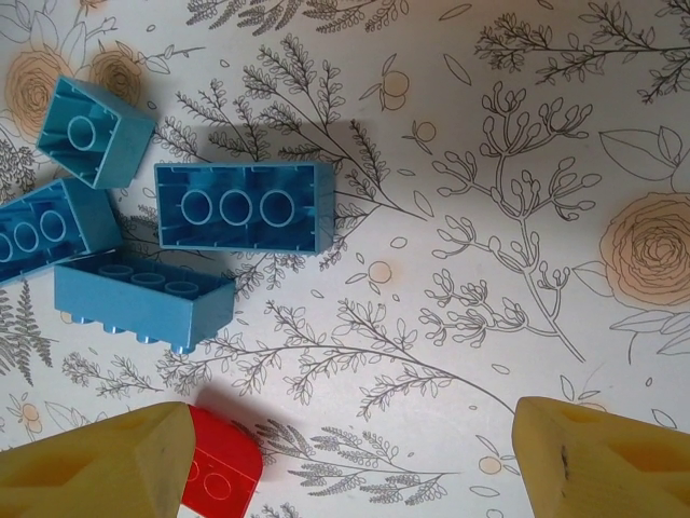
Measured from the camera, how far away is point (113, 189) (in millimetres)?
188

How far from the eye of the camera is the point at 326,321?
17.4 cm

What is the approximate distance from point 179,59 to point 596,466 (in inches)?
7.39

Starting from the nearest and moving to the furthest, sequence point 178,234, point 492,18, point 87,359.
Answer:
1. point 492,18
2. point 178,234
3. point 87,359

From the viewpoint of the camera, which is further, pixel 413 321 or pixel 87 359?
pixel 87 359

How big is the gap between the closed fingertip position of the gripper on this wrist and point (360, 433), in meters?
0.10

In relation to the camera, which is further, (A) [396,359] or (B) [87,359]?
(B) [87,359]

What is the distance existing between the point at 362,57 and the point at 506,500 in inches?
7.15

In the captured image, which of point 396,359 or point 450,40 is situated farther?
point 396,359

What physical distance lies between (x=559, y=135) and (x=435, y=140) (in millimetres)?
41

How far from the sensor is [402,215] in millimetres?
159

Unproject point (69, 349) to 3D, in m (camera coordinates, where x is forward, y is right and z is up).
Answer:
(0.212, -0.142, -0.046)

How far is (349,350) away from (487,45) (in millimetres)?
124

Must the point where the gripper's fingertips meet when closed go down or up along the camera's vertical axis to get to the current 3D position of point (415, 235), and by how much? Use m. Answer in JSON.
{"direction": "up", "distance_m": 0.044}

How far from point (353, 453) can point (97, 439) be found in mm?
131

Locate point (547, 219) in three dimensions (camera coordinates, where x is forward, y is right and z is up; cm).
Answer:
(14.7, 7.0, 1.4)

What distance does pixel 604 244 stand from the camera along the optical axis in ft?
0.47

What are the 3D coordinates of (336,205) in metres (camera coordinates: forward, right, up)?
(0.164, -0.004, 0.021)

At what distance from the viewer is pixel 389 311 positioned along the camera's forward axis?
0.548 feet

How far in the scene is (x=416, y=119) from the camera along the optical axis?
15.2cm

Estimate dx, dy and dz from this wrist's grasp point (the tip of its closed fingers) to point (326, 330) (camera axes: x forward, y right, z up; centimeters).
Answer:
(8.2, -1.0, 0.6)

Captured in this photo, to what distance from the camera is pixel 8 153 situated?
0.20m

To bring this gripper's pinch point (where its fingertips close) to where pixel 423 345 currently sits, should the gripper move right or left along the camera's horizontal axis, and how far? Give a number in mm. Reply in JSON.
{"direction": "right", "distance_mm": 28}

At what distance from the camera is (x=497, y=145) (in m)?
0.15

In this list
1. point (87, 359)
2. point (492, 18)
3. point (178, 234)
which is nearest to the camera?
point (492, 18)

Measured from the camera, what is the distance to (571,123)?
0.14 m
